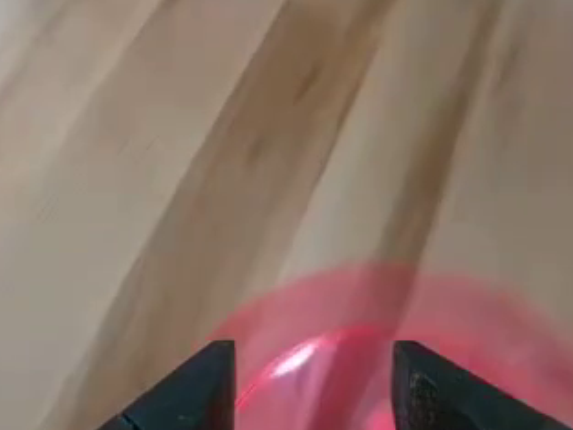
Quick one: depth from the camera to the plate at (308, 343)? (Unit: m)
0.199 m.

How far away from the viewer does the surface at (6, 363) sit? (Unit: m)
0.176 m.

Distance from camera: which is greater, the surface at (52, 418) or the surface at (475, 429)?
The surface at (52, 418).

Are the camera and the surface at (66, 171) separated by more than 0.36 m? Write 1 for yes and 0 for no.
0

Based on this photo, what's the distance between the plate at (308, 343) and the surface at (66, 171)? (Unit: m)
0.106 m.

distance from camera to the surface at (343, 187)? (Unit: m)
0.234 m.

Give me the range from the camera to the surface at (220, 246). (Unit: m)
0.210 m.

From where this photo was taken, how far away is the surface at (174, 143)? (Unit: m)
0.228 m.

